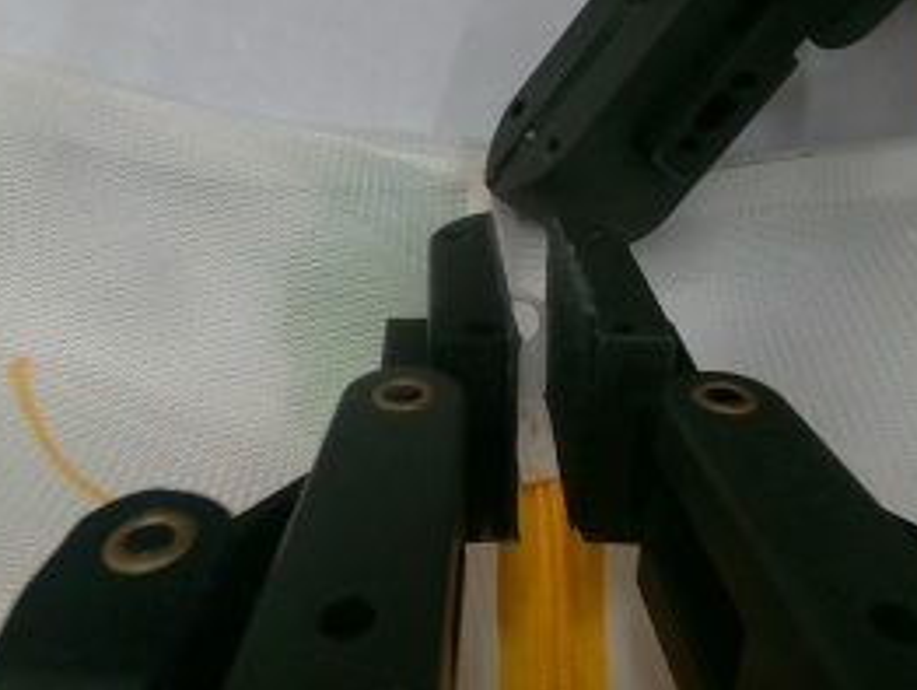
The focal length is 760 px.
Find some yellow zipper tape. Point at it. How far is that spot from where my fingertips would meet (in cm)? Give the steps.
Where the fingertips would meet: at (502, 268), depth ≈ 10.8 cm
Yellow zipper tape: at (554, 642), depth ≈ 8.6 cm
Ahead = object depth - fingertip depth = 8.6 - 10.8 = -2.2 cm
Right of the fingertips ≈ 0.5 cm
Down from the fingertips ≈ 4.3 cm
Total distance = √(ahead² + right² + down²) = √((-2.2)² + 0.5² + 4.3²) = 4.9 cm
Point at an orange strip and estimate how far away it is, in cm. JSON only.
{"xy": [19, 369], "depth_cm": 10.1}
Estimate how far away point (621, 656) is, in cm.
8.9
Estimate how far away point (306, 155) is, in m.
0.120
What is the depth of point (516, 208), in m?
0.104
